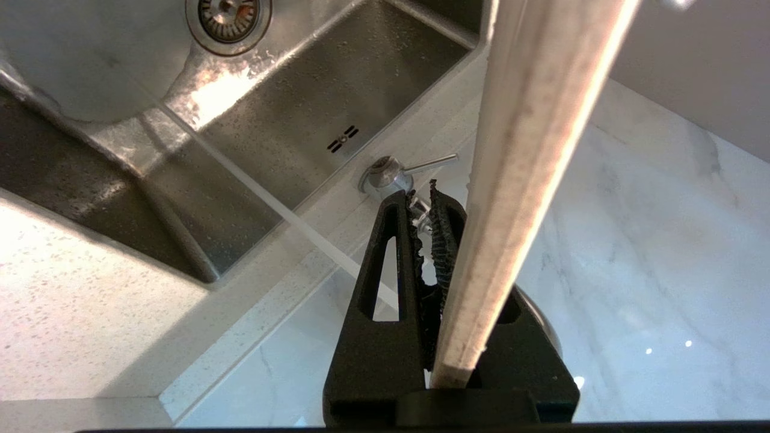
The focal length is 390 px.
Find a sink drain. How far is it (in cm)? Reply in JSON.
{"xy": [228, 23], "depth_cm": 48.5}
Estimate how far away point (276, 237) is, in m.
0.497
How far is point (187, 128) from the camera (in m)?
0.518
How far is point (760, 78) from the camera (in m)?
0.512
